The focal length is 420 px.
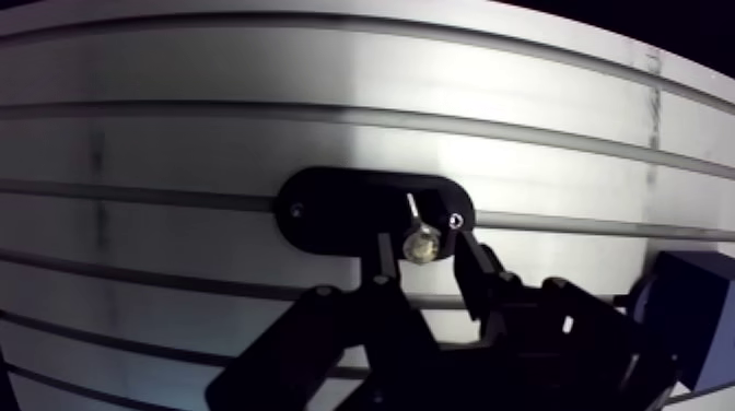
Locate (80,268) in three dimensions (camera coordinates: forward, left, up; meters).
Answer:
(0.231, 0.177, -0.038)

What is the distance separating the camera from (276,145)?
21.5 cm

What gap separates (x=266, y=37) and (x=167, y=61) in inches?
2.24

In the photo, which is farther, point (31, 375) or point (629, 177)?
point (31, 375)

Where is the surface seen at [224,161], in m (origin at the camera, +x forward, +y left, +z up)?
(0.216, 0.067, 0.026)

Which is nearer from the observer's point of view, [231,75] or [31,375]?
[231,75]

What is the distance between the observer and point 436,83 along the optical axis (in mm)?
211

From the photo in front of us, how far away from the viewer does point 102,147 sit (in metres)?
0.212

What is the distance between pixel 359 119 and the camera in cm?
21.9

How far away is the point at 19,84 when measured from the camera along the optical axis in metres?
0.202

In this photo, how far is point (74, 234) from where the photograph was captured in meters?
0.221

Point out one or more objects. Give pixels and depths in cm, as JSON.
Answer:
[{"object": "black oval plate", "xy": [327, 208], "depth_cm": 21.1}]

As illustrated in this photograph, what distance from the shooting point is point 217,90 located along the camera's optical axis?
0.209m

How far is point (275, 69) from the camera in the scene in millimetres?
208

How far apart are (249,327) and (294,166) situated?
9.7 centimetres

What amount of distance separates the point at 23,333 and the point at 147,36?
0.767 feet

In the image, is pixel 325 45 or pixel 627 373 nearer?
pixel 627 373

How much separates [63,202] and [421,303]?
0.750 ft
